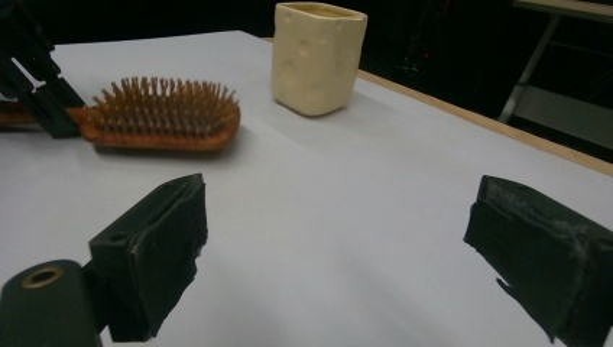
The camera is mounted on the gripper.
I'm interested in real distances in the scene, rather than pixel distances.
Query: How far is the spot at pixel (483, 193) away from the spot at pixel (307, 232)? No need to be exact.
Result: 148 mm
Query: Note to self: check how much farther the spot at pixel (388, 149) is from the camera than the spot at pixel (334, 275). No need to be exact.
Result: 137 mm
Query: If you measured straight from the spot at pixel (493, 96) to the spot at pixel (353, 260) with a ruler, what would you get? No need to be exact.
Result: 1646 mm
Query: Depth order question: does the spot at pixel (483, 193) come after the spot at pixel (307, 232) going away from the camera? Return a boolean.
Result: false
Query: Estimate depth: the spot at pixel (493, 96). No need to be exact.
Result: 1525 mm
Query: For this image, determine the depth of the spot at pixel (353, 260). No need to be exact.
Result: 206 mm
